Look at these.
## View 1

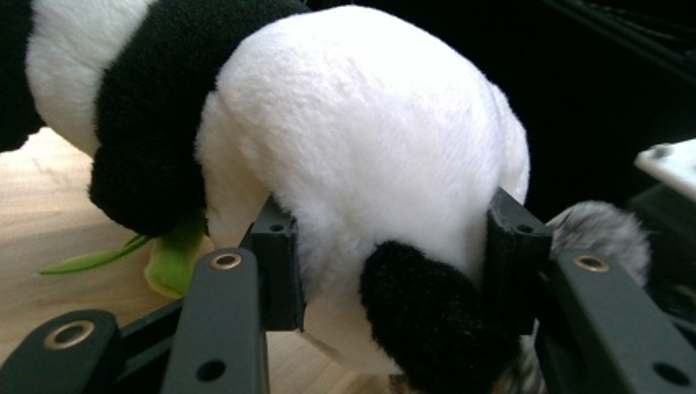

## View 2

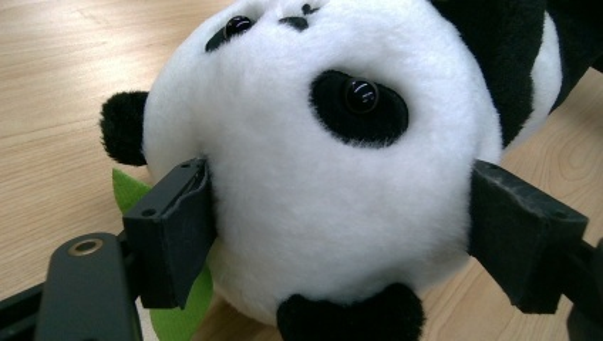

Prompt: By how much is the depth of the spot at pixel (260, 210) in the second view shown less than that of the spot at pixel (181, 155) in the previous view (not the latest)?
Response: 3.0 centimeters

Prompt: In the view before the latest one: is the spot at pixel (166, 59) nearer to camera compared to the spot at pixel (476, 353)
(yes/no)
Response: no

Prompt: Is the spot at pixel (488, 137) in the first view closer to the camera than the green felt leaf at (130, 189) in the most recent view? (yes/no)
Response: yes

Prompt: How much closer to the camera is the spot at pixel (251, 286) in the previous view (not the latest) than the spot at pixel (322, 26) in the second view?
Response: 2.5 centimeters

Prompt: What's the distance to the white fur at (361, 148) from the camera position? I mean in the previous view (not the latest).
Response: approximately 8.0 centimeters

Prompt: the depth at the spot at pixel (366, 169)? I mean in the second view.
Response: approximately 7.4 centimeters

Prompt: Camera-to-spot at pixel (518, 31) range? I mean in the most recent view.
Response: approximately 9.3 centimeters

